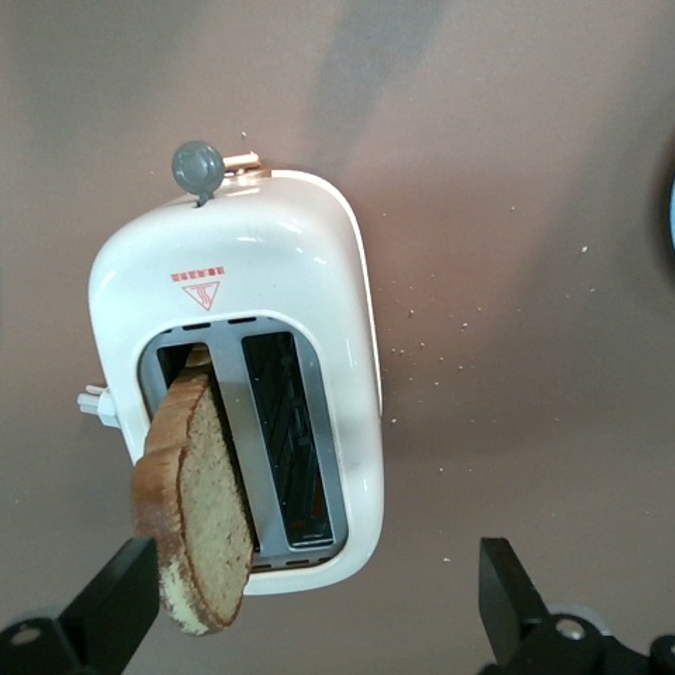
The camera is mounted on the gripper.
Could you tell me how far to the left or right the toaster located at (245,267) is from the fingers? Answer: left by 0.038 meters
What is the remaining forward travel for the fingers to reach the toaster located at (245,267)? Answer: 0.083 meters
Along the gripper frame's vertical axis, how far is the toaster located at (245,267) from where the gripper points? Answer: up by 0.088 meters
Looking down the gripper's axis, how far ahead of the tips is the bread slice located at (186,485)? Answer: 0.058 meters
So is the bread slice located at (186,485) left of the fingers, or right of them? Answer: left
